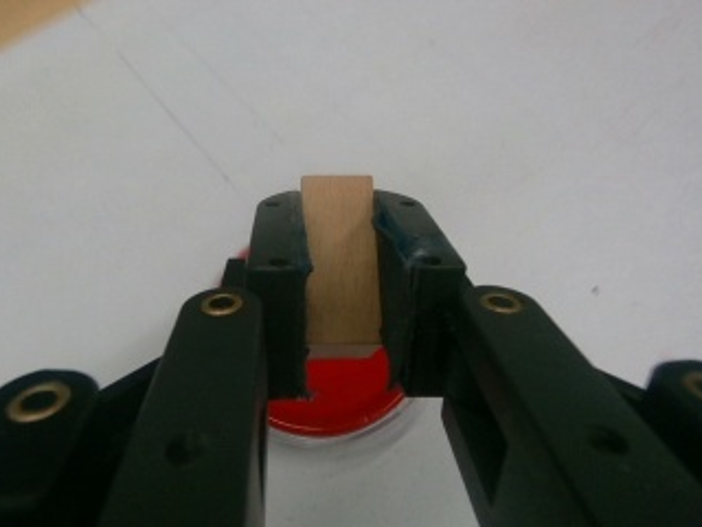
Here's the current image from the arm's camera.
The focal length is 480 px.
- Measure how far the point at (360,42) and the point at (60,31) are from each other. Use inches. Return JSON.
- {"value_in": 6.4}
- Measure how far the point at (220,402) and the point at (409,244) are from each other. Use inches. Return JSON.
- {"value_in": 1.9}
- Measure how far the point at (49,339) and the point at (75,391) are from each other. Use inches. Return JSON.
- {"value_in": 5.4}
- So is the point at (75,391) further from the camera than 1 inch, would you say? Return JSON.
- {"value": true}
- Depth reading at the point at (220,402)? Use inches. Return JSON.
- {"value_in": 2.2}
- depth of the point at (560,71)
Use inches. Return JSON.
- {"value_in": 8.8}
- Depth reading at the point at (409,244)? Use inches. Return JSON.
- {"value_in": 3.6}
